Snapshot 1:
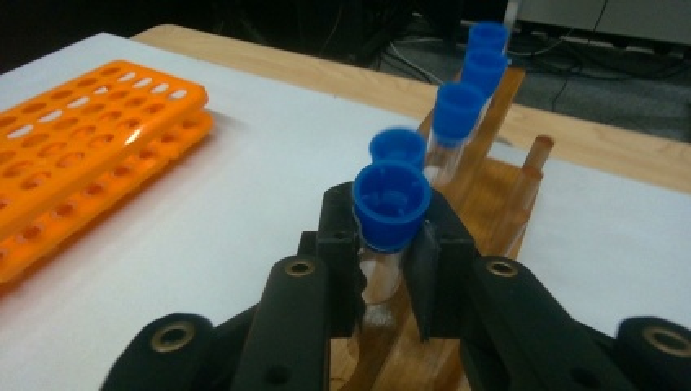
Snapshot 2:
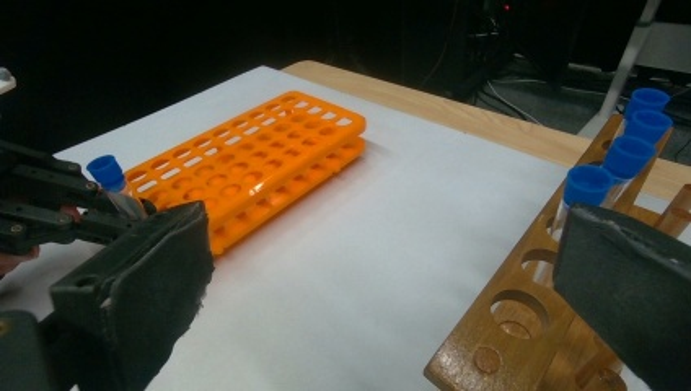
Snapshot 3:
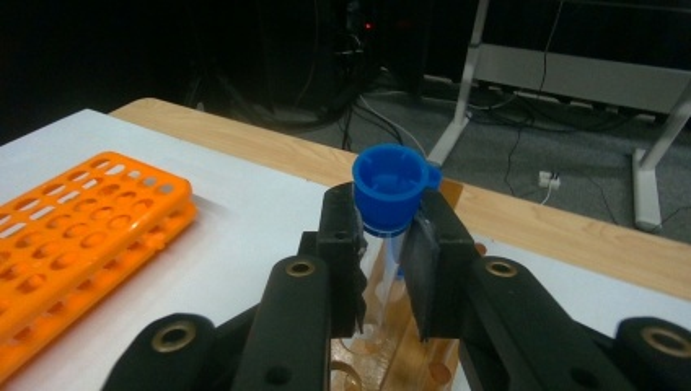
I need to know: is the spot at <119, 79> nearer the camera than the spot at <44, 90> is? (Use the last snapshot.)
No
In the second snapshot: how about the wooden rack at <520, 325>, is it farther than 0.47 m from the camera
No
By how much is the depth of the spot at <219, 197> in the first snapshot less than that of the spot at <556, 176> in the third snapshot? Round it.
1.16 m
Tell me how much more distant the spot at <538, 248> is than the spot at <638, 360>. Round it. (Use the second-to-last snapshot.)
0.11 m
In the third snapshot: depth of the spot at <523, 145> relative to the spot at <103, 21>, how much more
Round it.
0.45 m
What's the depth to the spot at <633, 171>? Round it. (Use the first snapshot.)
0.29 m
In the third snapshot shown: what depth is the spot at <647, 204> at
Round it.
1.26 m
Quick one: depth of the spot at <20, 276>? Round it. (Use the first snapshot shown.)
0.23 m
